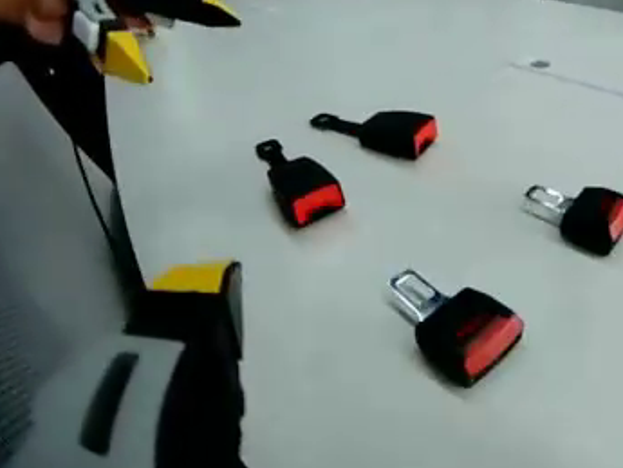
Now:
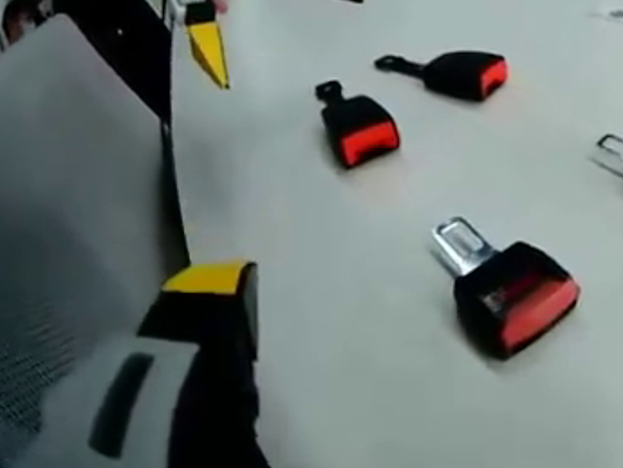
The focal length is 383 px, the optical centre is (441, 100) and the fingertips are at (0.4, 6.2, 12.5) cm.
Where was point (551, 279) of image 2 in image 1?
[499, 316]
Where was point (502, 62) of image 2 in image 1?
[433, 121]
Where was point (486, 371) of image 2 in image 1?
[451, 399]
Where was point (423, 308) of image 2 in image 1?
[387, 351]
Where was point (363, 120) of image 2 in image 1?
[309, 181]
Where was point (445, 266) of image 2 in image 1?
[403, 314]
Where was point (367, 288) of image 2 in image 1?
[335, 338]
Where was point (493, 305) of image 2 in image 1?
[454, 342]
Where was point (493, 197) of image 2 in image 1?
[435, 248]
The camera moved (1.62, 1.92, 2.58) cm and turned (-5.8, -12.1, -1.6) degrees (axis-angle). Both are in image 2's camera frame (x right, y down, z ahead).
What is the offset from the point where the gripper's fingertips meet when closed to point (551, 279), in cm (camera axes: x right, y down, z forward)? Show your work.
Same point in image 1: (499, 316)
Lens distortion: too large to triangulate
Depth ≈ 16.1 cm
Right of the camera ≈ 5.2 cm
Down from the camera ≈ 8.4 cm
Offset = (right, down, depth) - fingertips = (5.2, 8.4, 16.1) - (0.4, 6.2, 12.5) = (4.8, 2.2, 3.6) cm
Would the fingertips close on that exact spot? no
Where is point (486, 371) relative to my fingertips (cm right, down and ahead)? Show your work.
Same point in image 1: (451, 399)
Lens distortion: too large to triangulate
Depth ≈ 14.5 cm
Right of the camera ≈ 2.1 cm
Down from the camera ≈ 12.6 cm
Offset = (right, down, depth) - fingertips = (2.1, 12.6, 14.5) - (0.4, 6.2, 12.5) = (1.7, 6.4, 2.0) cm
Would the fingertips close on that exact spot? no
